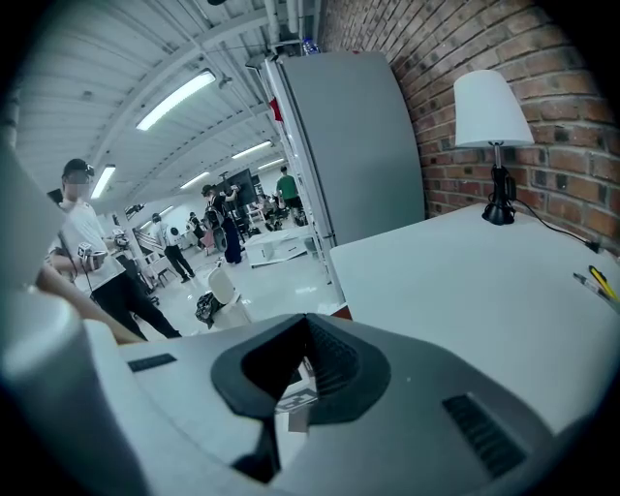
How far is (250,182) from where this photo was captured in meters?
2.669

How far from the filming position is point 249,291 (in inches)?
69.58

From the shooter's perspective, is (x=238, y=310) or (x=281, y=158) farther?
(x=281, y=158)

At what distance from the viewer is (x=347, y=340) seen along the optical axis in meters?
0.066

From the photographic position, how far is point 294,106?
44.6cm

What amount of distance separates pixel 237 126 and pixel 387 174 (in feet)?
11.464

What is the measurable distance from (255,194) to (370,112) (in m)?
2.654

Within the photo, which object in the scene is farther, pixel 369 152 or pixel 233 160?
pixel 233 160

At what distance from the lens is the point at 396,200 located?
59.1 centimetres

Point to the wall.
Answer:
(552, 58)

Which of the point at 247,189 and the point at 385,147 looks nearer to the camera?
the point at 385,147

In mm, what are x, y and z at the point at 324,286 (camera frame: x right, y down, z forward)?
(175, 441, 1439)

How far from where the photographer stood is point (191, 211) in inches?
141.21

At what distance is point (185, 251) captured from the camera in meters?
3.645

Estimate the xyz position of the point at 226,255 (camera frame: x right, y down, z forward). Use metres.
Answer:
(-1.676, 0.265, 2.828)

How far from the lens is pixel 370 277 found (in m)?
0.236

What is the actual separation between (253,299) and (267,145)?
12.066 feet

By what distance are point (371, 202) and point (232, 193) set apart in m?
2.854
